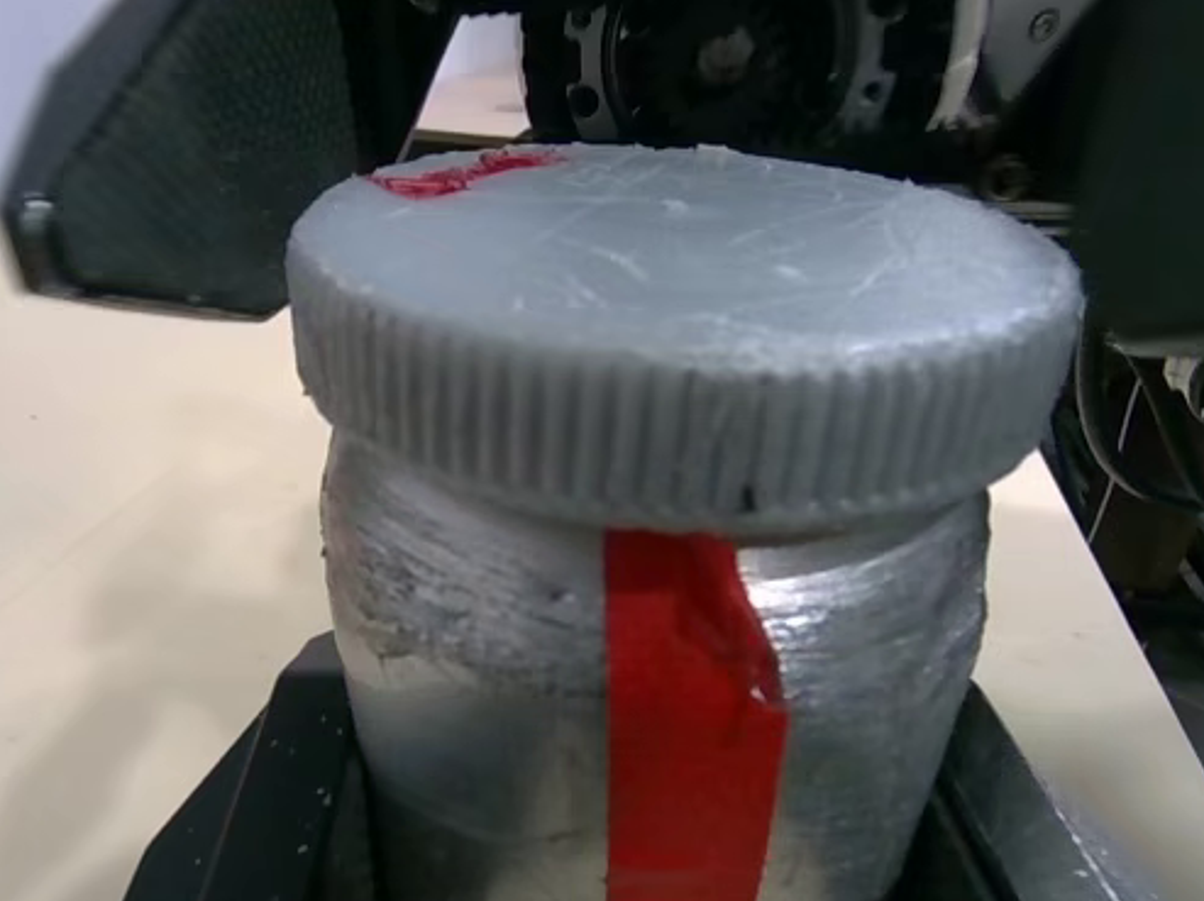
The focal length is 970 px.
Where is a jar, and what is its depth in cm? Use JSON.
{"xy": [658, 799], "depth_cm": 5.8}
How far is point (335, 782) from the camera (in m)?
0.068
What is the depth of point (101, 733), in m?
0.287
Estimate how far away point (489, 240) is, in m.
0.060
